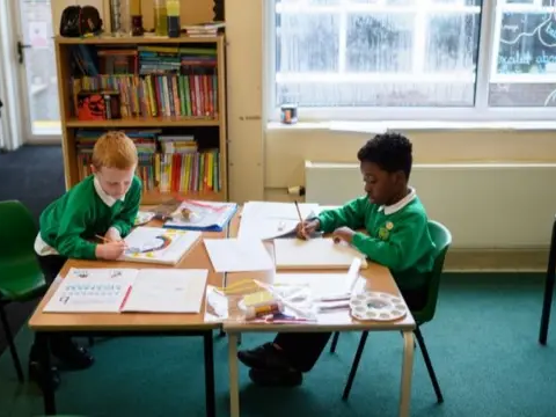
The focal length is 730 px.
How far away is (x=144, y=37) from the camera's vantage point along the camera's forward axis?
11.6ft

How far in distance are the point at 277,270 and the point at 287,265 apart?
0.13 feet

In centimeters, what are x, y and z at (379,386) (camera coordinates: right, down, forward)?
(41, 71, 294)

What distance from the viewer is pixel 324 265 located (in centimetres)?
236

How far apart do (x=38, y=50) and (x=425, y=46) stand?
4.27m

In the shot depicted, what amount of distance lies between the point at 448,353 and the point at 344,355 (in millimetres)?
455

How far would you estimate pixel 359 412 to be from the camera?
9.06ft

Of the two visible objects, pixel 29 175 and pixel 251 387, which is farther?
pixel 29 175

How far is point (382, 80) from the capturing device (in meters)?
4.09

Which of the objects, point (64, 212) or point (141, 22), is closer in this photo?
point (64, 212)

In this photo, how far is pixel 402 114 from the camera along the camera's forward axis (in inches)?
162

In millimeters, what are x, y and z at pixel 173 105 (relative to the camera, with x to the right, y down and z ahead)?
(-534, -522, 3717)

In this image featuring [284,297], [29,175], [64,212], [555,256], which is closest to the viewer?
[284,297]

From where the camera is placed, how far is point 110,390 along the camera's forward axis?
289 centimetres

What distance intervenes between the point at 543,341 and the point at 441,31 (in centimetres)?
174

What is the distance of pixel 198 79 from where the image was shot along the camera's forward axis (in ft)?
12.0

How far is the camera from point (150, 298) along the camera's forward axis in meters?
2.12

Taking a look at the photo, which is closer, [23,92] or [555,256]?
[555,256]

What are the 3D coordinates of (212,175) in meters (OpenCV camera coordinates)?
(-0.34, -0.17, 3.79)

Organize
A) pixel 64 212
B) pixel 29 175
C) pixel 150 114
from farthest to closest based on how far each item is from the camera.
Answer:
pixel 29 175
pixel 150 114
pixel 64 212

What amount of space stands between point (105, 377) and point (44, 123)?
4.82m

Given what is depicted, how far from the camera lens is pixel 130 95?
12.1 ft

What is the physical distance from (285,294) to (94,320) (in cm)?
55
